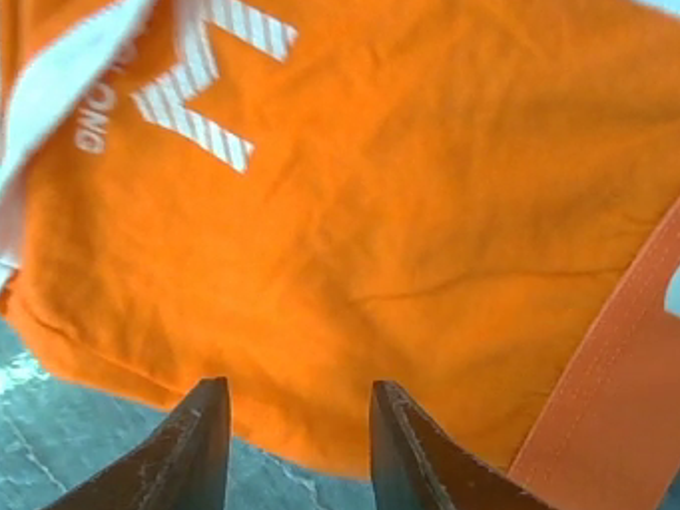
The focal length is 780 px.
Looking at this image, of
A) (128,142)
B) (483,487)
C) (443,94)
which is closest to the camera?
(483,487)

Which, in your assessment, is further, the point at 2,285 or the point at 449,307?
the point at 2,285

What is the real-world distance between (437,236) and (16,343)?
121 mm

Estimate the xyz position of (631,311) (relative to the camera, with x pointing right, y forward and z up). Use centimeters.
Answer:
(6.2, 16.7, -1.2)

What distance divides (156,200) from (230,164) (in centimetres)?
2.1

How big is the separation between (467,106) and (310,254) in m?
0.048

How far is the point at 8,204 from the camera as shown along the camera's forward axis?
0.188 meters

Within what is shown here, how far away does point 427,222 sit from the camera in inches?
6.71

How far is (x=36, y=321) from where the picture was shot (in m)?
0.194

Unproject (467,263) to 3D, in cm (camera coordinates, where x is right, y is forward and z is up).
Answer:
(2.8, 17.1, -0.2)

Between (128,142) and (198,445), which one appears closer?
(198,445)

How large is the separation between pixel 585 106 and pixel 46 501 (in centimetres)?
18.2

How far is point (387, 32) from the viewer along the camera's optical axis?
0.528 feet

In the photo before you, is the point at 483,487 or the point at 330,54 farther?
the point at 330,54

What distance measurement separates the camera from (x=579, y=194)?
0.161m

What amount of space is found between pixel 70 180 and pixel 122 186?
0.043ft

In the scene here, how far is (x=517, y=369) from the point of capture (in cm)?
17.5

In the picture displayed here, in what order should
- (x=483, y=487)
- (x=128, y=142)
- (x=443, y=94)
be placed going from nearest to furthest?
(x=483, y=487) < (x=443, y=94) < (x=128, y=142)

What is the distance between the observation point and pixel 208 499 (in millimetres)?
114

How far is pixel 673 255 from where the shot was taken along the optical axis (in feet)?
0.532

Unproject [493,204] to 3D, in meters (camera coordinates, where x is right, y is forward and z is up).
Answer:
(0.032, 0.166, 0.011)

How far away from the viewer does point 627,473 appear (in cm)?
17.8
